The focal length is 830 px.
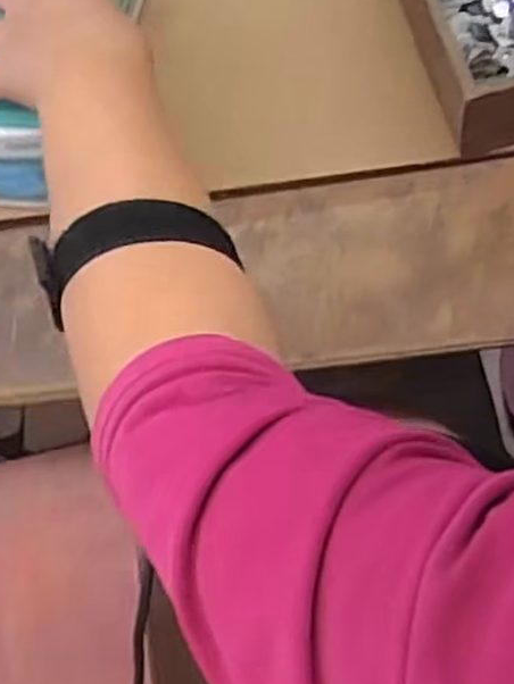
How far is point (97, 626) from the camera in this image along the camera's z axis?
0.660 meters

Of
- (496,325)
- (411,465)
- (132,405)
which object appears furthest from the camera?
(496,325)

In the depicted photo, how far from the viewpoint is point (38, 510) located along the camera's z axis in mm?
684

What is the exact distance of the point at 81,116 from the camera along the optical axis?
32.7 centimetres

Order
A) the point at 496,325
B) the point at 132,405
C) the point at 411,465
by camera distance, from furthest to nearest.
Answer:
the point at 496,325
the point at 132,405
the point at 411,465

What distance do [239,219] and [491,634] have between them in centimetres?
39.6

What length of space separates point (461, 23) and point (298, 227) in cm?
16.8

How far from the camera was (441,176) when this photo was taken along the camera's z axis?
0.514m

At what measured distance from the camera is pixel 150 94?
1.149 ft

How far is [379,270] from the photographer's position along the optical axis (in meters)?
0.497

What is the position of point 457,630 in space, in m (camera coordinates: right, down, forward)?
(0.038, 0.053, 0.157)

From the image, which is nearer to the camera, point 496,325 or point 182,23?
point 496,325

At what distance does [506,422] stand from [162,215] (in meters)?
0.817

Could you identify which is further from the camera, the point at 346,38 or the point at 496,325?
the point at 346,38

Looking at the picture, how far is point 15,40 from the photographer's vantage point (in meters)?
0.404

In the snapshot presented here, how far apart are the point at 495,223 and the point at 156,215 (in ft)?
0.836

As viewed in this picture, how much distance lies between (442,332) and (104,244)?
242 millimetres

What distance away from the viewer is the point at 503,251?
0.488m

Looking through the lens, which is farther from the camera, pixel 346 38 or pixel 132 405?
pixel 346 38

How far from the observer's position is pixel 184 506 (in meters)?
0.231

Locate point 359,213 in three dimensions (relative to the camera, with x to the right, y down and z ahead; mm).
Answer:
(64, -81, 512)

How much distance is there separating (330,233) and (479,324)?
10.7 cm

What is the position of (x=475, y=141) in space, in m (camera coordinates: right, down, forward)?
(0.134, -0.123, 0.492)
